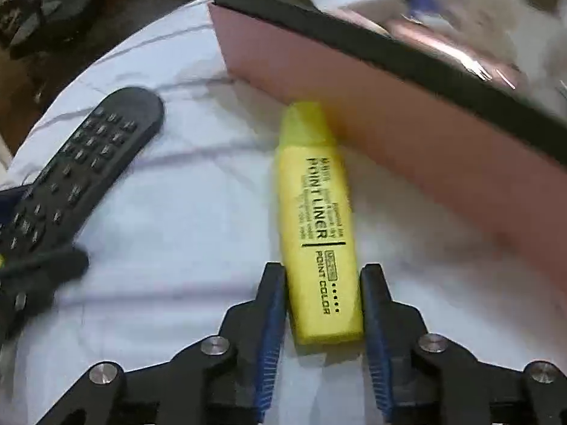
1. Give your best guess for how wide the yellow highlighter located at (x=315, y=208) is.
roughly 2.3cm
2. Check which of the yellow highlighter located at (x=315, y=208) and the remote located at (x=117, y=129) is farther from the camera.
the remote
